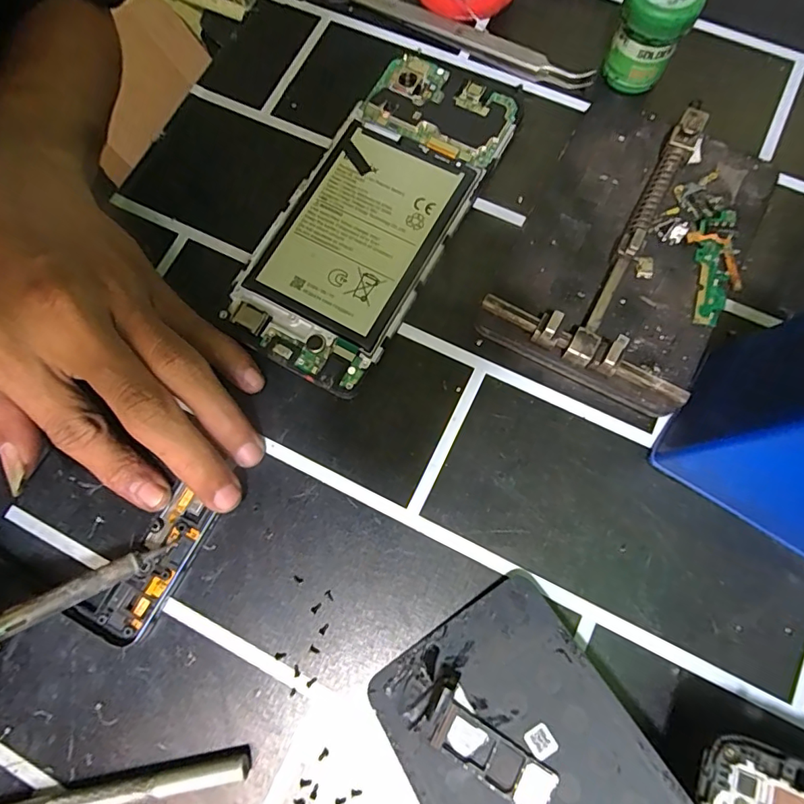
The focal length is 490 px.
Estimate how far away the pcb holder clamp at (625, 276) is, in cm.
20.9
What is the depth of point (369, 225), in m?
0.219
